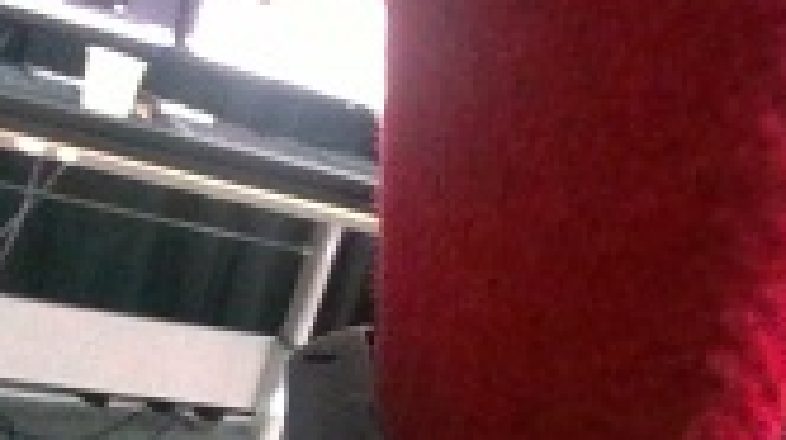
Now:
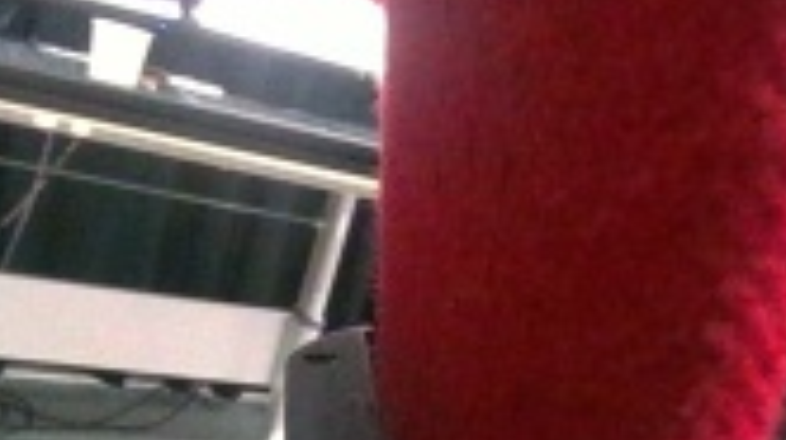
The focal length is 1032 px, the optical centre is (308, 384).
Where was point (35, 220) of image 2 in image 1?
[22, 240]
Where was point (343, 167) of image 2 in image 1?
[331, 200]
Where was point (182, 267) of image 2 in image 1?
[168, 290]
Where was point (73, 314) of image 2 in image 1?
[58, 336]
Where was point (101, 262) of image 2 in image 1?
[88, 284]
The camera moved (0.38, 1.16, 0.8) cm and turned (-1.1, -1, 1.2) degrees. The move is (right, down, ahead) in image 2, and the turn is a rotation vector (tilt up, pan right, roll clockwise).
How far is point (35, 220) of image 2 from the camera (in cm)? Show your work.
In image 1: (22, 240)
Lens distortion: small
Corrected for the turn = (22, 240) rotated by (1.1, 1, -1.2) degrees = (37, 226)
Shift in y = 226 - 220 = 6 px, too small to triangulate
Depth by eye: about 186.4 cm
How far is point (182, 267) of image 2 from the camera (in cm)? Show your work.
In image 1: (168, 290)
Lens distortion: small
Corrected for the turn = (168, 290) rotated by (1.1, 1, -1.2) degrees = (184, 273)
Shift in y = 273 - 267 = 6 px, too small to triangulate
Depth by eye: about 201.2 cm
